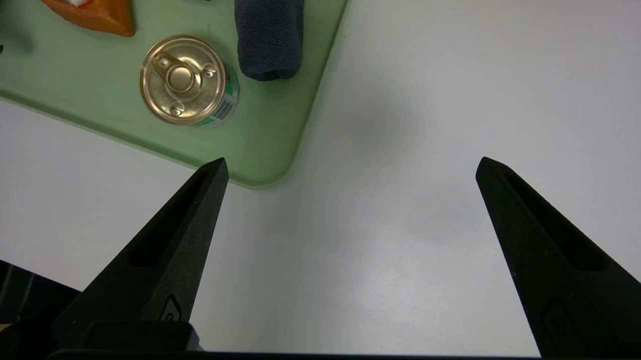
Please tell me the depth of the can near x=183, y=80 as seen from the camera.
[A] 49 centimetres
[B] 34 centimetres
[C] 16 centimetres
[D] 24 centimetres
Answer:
[D] 24 centimetres
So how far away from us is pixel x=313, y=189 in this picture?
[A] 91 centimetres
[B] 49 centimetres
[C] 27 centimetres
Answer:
[C] 27 centimetres
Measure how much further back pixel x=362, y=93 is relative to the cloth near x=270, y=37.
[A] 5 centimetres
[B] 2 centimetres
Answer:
[A] 5 centimetres
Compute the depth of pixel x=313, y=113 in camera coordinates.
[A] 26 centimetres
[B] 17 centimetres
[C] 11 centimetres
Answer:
[A] 26 centimetres
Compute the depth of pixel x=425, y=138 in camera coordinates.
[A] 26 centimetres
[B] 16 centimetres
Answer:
[A] 26 centimetres
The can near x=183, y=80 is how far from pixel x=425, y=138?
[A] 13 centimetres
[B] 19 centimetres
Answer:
[B] 19 centimetres
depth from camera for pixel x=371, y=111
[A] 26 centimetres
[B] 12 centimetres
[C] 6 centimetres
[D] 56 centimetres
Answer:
[A] 26 centimetres
